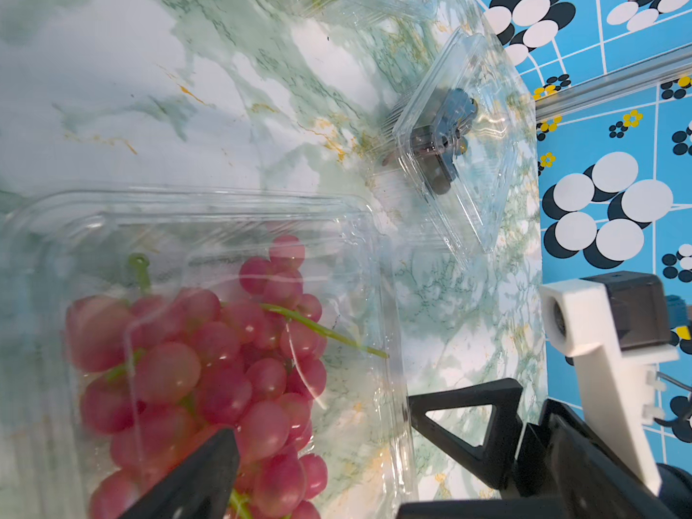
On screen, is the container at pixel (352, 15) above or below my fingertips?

Above.

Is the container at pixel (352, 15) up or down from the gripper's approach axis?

Up.

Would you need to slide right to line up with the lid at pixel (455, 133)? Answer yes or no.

Yes.

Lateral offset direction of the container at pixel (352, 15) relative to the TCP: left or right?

Left.

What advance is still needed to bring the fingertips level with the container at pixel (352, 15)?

Roughly 25.5 cm.

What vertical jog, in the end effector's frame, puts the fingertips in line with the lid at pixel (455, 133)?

5.5 cm up.

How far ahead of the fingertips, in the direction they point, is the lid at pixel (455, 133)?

Roughly 22.7 cm.

